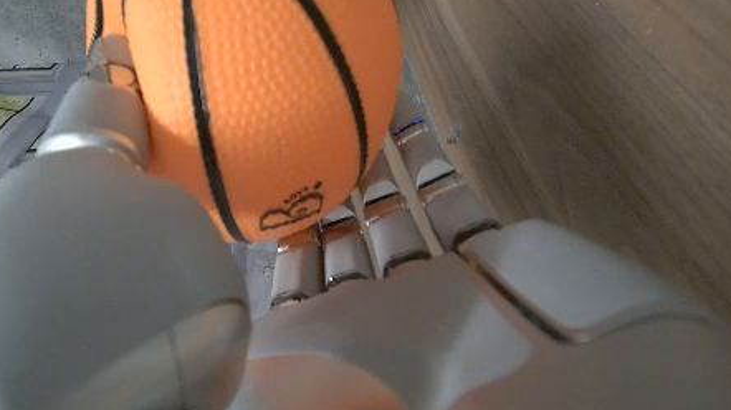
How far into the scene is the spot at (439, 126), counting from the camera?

I'd say 35.6 cm.

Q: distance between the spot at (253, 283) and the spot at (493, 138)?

They're about 36.1 cm apart.

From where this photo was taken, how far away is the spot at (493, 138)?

Around 28.6 cm.

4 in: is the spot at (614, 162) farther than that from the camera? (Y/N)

Y

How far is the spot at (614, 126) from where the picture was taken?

I'd estimate 20.5 cm.

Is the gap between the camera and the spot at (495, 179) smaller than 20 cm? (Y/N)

N

